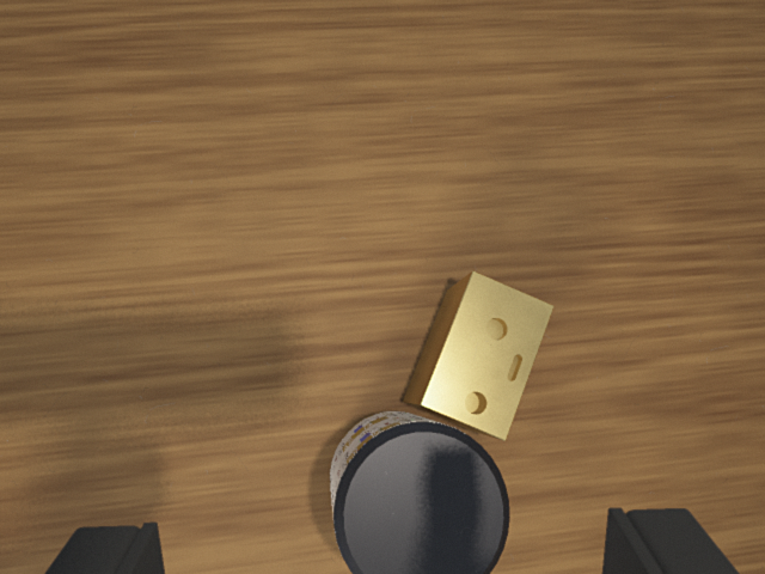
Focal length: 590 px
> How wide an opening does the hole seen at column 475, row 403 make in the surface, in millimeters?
About 11 millimetres
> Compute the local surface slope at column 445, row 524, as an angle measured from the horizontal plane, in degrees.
About 0 degrees
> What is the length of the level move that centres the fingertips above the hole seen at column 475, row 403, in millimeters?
About 69 millimetres
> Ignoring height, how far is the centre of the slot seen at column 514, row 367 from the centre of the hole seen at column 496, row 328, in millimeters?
About 22 millimetres
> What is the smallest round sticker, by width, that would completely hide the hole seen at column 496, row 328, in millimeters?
About 11 millimetres
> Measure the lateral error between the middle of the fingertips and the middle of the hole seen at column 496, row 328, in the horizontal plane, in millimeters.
About 98 millimetres
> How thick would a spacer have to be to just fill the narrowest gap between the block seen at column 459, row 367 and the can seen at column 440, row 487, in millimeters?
About 4 millimetres
